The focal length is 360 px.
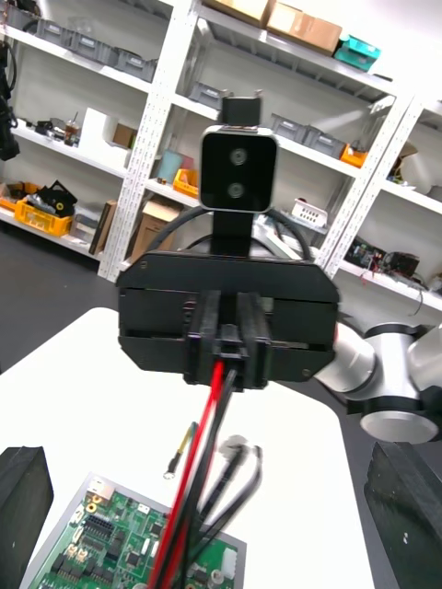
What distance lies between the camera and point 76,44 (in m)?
2.33

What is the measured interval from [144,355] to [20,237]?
297.0 centimetres

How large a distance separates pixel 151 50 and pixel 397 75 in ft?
5.31

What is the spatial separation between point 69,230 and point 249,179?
2756mm

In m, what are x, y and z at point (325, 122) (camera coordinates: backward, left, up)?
(-2.536, -0.760, 1.206)

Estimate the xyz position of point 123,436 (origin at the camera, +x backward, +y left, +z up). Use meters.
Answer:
(-0.651, 0.170, -0.260)

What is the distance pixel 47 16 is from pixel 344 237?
8.471ft

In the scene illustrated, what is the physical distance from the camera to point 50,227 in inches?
102.02

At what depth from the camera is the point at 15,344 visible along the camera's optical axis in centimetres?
166.7

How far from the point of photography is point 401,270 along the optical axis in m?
2.71

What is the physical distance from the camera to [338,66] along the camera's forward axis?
2067 millimetres

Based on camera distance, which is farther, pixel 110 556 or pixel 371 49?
pixel 371 49

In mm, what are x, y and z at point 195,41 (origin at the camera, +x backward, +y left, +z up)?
(-2290, 142, 1613)

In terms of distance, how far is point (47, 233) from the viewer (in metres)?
2.59

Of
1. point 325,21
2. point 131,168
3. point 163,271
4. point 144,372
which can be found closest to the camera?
point 163,271

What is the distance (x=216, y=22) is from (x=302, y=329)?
2.48m

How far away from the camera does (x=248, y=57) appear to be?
247.2cm

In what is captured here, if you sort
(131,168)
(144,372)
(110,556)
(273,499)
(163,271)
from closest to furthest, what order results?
(163,271) < (110,556) < (273,499) < (144,372) < (131,168)

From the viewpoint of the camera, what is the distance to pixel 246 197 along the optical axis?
20.8 centimetres

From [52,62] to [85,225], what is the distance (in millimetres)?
1206

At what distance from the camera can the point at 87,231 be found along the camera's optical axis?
2.67 meters

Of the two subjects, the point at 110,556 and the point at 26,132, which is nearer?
the point at 110,556

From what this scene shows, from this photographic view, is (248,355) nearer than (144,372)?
Yes
